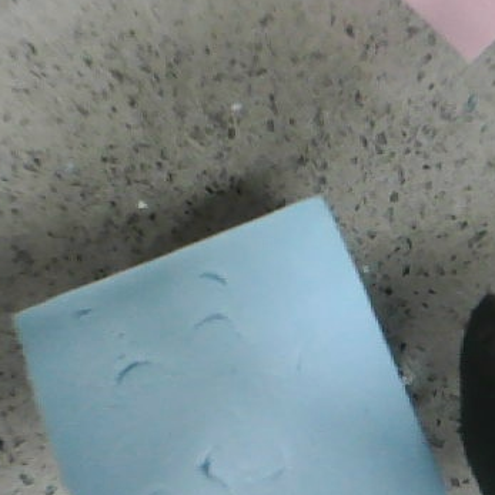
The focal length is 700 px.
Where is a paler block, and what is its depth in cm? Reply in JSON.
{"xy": [228, 420], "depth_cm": 11.8}
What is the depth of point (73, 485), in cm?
11.7
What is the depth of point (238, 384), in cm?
11.9
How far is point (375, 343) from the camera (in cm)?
12.0
